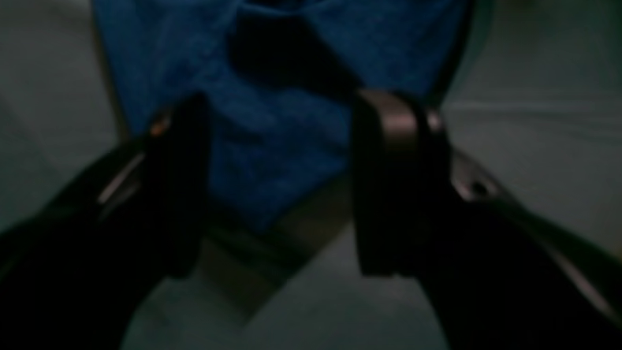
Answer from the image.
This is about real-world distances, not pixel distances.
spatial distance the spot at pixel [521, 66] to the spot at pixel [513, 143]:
0.049 m
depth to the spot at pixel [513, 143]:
0.239 m
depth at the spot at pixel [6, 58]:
0.296 m
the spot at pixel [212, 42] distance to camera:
0.259 m
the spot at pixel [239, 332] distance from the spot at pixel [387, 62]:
0.165 m
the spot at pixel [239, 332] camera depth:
0.223 m
